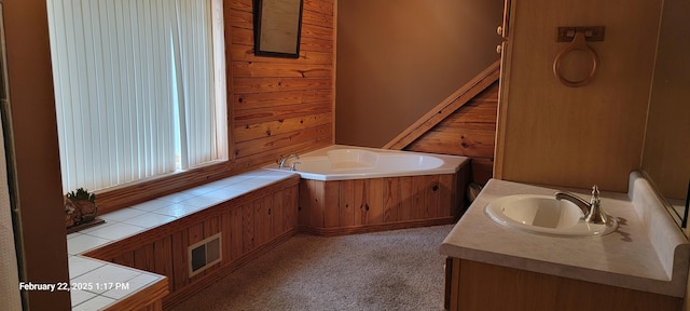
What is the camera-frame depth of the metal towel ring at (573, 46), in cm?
201.0
